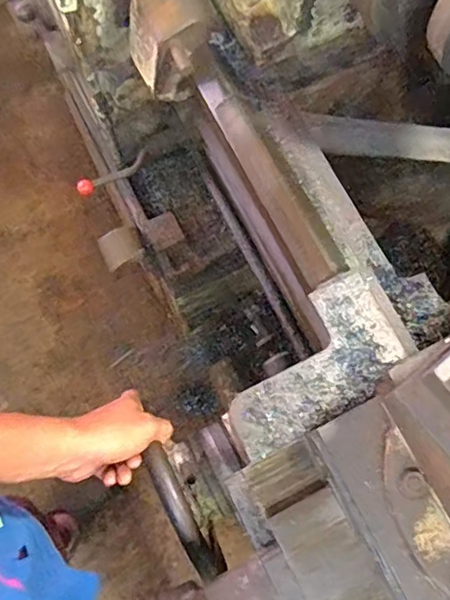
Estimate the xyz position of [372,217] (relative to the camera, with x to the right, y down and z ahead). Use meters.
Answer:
(0.251, -0.139, 0.965)

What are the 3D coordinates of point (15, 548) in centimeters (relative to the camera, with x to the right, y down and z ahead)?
(-20.0, 24.1, 58.7)

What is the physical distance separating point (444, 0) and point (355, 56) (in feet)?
1.170

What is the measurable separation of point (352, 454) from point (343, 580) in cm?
10.2

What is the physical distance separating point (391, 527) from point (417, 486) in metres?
0.044

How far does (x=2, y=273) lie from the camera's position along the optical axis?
1.601 meters

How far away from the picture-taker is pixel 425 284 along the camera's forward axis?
62.1 centimetres

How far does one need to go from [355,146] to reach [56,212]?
3.436ft

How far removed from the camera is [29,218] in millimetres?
1626

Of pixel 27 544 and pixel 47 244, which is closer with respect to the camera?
pixel 27 544

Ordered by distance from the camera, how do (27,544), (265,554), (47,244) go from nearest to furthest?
(265,554) → (27,544) → (47,244)

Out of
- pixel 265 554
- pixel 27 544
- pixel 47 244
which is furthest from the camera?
pixel 47 244

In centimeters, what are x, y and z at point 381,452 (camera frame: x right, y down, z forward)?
(13.1, 12.6, 47.7)

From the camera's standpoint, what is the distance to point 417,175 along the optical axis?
838mm

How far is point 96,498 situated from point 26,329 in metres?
0.472

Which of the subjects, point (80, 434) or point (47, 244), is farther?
point (47, 244)

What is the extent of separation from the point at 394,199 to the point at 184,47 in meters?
0.412

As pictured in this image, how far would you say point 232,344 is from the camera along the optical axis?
143.1 cm

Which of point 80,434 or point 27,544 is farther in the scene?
point 27,544

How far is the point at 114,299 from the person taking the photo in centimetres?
152.6

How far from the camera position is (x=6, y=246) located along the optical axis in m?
1.619

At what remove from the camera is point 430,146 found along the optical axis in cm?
77.7

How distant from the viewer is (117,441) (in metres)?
0.557
